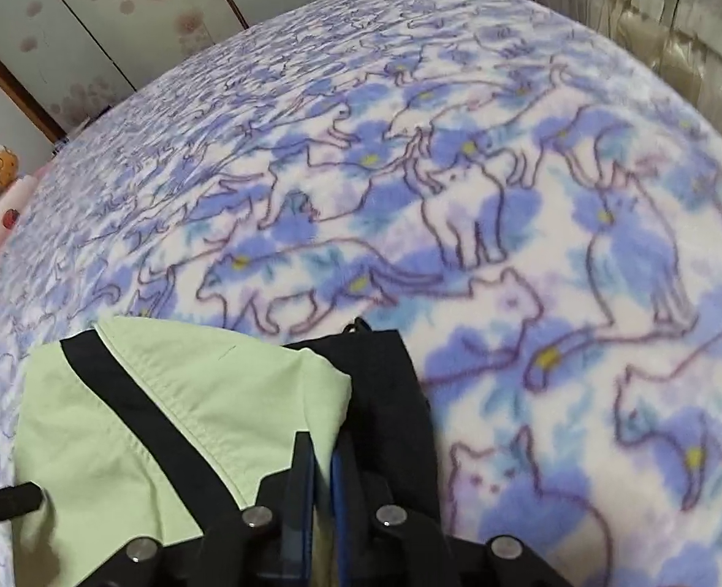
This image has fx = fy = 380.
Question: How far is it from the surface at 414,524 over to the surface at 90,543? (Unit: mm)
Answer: About 181 millimeters

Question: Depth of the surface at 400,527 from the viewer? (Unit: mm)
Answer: About 66 millimeters

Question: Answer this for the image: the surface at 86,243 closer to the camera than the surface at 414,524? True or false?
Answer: False

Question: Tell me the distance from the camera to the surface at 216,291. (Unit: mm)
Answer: About 251 millimeters

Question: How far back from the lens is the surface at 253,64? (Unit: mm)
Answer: About 610 millimeters

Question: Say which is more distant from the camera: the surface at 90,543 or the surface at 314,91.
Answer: The surface at 314,91

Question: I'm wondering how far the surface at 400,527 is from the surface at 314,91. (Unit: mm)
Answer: About 438 millimeters

